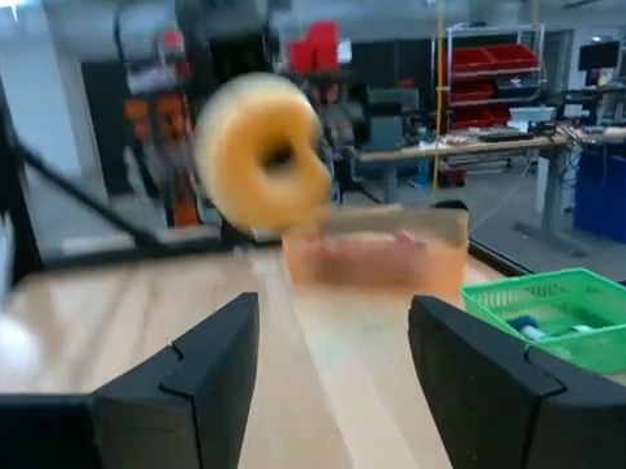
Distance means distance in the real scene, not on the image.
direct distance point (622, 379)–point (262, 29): 43 cm
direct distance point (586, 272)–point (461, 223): 23 cm
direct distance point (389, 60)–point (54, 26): 309 cm
